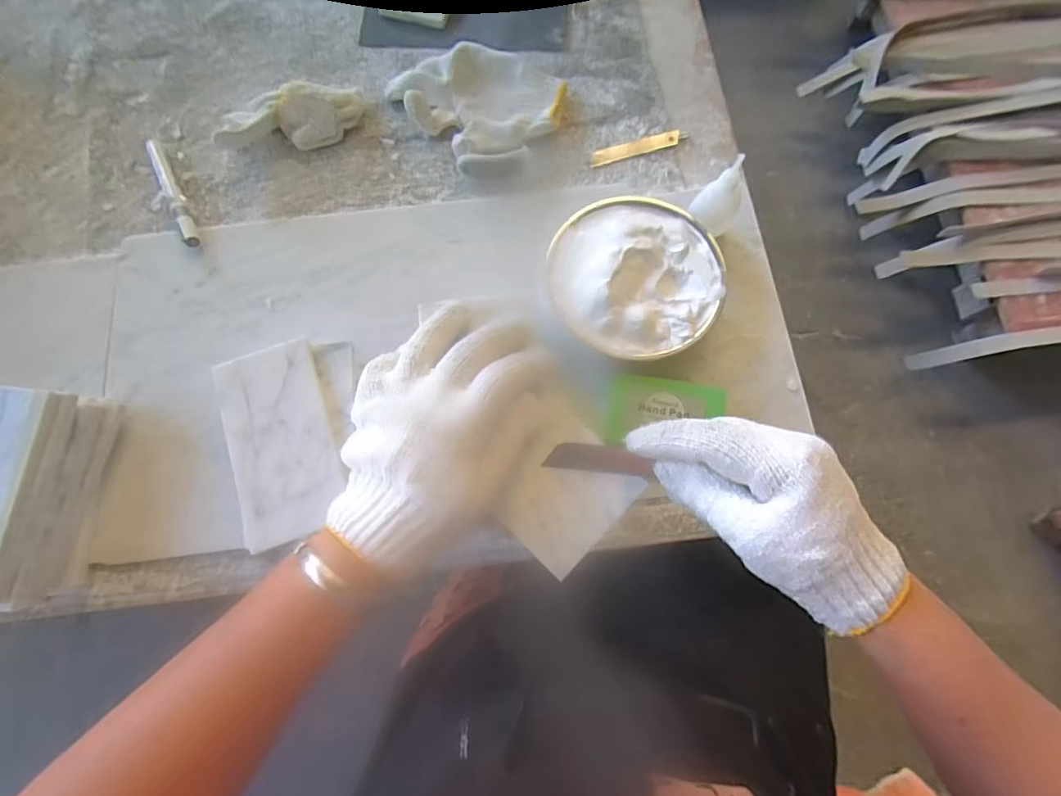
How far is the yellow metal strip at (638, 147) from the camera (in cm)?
51.9
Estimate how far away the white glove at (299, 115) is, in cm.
50.5
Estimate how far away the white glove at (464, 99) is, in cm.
51.8
